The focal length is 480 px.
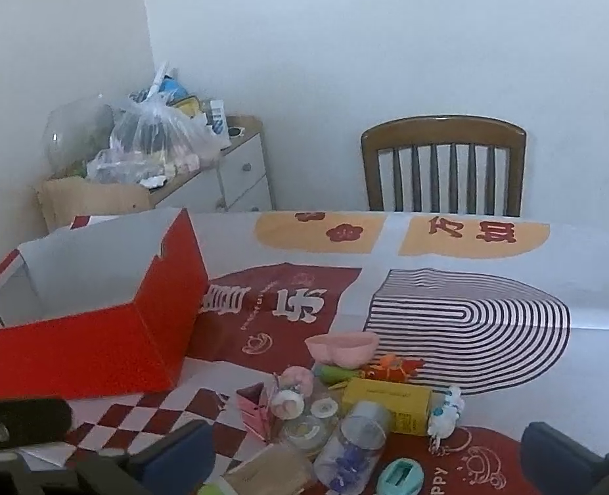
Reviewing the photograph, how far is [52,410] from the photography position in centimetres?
16.2

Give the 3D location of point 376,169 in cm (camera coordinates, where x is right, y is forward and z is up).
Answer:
(19.2, 131.3, 21.4)

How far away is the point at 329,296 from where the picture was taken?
55.1 centimetres

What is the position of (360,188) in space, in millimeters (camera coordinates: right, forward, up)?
(164, 1445, 176)

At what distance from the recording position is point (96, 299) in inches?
25.59

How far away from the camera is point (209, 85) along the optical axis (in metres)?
1.445

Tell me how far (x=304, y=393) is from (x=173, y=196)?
0.721 metres

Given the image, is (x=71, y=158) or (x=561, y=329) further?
(x=71, y=158)

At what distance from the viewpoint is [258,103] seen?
56.18 inches

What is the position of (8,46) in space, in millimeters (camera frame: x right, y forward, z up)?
(-692, 910, 479)

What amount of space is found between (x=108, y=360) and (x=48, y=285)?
10.93 inches

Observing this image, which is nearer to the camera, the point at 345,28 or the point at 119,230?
the point at 119,230

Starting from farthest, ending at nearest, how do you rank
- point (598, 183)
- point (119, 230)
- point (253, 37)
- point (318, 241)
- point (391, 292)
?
point (253, 37)
point (598, 183)
point (318, 241)
point (119, 230)
point (391, 292)

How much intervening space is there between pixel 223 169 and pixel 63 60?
0.531 m

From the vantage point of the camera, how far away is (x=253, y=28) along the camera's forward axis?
1.325 metres

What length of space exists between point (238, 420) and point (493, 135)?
1069 mm

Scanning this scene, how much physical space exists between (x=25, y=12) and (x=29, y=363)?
3.069ft

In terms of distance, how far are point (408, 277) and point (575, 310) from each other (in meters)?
0.205

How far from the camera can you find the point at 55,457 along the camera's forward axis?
0.395 meters

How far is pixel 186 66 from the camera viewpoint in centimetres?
143.7

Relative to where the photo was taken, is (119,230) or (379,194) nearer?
(119,230)

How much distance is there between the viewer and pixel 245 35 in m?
1.340

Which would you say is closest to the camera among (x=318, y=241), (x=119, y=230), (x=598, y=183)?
(x=119, y=230)
